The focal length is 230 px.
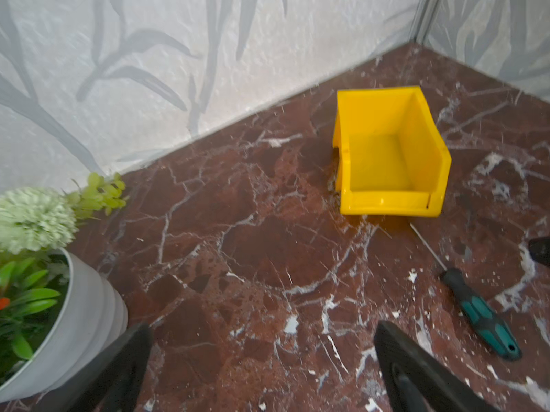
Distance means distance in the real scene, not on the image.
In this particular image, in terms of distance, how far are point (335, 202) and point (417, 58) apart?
1.359ft

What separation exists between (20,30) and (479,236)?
0.634 m

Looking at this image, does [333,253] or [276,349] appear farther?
[333,253]

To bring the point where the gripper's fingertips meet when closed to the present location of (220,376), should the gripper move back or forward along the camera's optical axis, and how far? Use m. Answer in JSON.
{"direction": "forward", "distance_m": 0.153}

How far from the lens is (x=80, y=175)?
1.398 ft

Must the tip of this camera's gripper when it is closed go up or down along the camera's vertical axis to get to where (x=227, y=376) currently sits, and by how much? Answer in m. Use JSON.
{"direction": "down", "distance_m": 0.123}

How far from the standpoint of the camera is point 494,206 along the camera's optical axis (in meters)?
0.326

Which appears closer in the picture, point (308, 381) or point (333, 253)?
point (308, 381)

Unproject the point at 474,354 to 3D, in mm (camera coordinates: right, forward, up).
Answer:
(201, 246, -141)

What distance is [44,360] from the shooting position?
176mm

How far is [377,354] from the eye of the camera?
0.098m

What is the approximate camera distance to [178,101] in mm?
433

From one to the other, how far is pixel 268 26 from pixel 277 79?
3.81 inches

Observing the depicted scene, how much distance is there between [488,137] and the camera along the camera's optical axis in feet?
1.279

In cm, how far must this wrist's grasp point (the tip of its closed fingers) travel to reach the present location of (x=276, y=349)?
19.1

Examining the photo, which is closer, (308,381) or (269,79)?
(308,381)

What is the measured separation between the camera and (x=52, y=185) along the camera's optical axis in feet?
1.352

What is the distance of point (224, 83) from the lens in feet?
1.494

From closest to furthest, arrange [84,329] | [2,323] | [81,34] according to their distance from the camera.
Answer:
[2,323], [84,329], [81,34]

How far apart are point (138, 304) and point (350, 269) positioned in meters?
0.279

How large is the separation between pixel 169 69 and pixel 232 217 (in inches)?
10.65

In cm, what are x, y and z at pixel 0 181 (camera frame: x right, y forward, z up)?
(-46.8, 36.5, 3.9)

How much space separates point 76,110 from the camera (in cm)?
35.8

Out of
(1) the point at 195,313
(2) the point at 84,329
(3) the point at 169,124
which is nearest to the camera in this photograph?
(2) the point at 84,329

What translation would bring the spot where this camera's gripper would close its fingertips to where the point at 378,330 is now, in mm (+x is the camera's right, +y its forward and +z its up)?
(47, 2, 2)

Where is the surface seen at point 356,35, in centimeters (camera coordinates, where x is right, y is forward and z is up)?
(18.5, 53.7, 36.7)

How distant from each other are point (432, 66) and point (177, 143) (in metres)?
0.565
